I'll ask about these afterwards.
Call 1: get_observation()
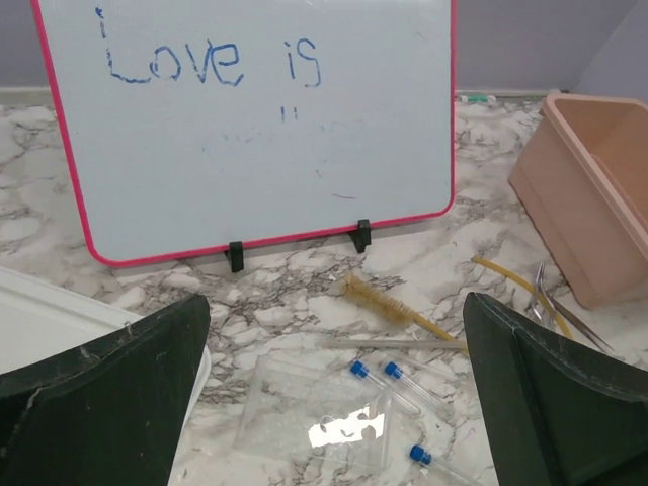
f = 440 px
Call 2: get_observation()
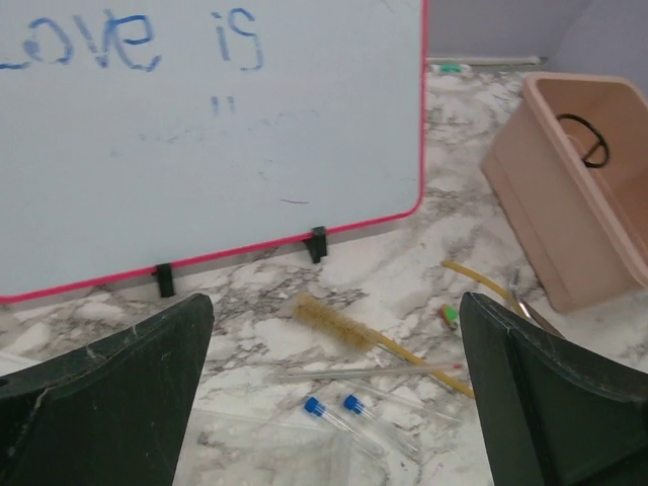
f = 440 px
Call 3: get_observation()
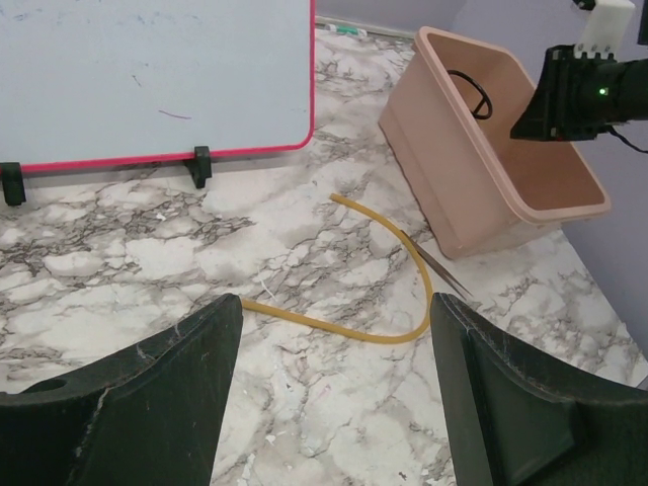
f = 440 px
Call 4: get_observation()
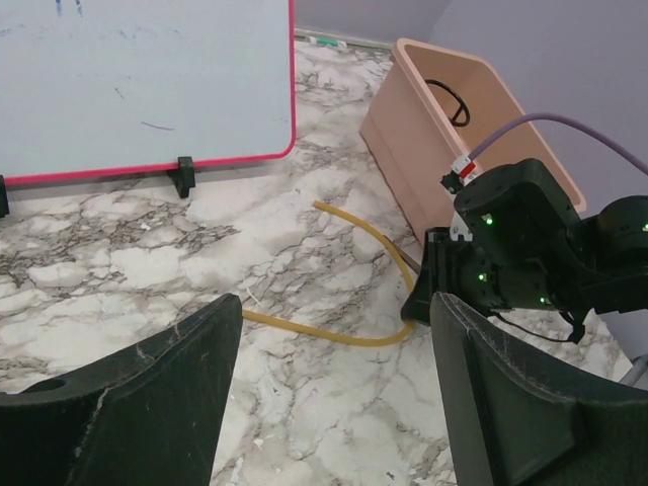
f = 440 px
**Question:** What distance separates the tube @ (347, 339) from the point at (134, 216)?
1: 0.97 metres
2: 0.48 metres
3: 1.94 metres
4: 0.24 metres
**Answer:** 4

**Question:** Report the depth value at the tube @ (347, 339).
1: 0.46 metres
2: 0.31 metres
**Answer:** 1

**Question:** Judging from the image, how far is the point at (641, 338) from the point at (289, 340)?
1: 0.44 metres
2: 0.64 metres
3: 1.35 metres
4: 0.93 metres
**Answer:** 2

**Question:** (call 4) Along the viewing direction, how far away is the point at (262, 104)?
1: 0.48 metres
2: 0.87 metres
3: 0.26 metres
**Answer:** 1

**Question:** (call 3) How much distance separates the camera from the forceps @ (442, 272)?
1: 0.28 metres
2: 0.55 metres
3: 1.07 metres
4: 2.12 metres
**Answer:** 2

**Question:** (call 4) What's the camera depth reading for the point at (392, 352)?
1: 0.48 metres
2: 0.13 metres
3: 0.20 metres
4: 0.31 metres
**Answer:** 1

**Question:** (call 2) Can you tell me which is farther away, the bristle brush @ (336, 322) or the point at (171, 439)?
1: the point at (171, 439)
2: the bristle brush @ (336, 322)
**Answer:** 2

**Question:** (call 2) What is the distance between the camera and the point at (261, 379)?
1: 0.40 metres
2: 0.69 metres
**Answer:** 1

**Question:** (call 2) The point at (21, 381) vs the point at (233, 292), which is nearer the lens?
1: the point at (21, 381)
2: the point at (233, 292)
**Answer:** 1

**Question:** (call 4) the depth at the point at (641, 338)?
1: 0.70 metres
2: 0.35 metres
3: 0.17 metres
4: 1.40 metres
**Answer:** 1

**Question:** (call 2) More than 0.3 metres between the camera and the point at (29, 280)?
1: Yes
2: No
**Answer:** 1

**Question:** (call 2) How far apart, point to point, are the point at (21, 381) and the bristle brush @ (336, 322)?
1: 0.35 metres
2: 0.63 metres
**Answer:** 1

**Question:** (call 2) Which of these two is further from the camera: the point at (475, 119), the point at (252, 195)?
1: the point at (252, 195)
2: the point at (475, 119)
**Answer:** 2

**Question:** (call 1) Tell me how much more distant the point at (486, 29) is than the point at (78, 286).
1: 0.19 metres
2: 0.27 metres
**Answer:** 2

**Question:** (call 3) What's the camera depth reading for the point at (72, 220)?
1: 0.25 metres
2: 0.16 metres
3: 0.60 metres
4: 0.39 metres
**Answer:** 4

